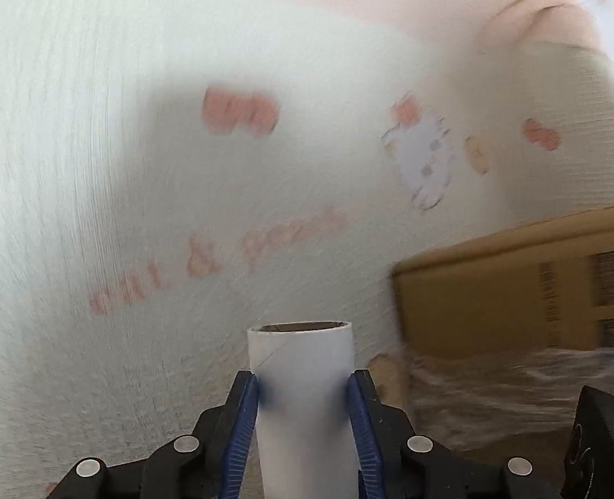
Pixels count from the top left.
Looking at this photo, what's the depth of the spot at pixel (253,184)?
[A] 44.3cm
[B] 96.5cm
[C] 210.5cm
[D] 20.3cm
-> D
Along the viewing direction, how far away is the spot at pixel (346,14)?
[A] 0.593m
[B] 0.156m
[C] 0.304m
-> C
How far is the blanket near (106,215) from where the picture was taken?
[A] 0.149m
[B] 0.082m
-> A
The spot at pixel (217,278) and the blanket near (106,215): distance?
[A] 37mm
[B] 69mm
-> B
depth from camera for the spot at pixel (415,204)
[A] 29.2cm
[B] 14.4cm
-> A
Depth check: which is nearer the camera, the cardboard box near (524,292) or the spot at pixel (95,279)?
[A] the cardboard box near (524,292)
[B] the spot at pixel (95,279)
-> B
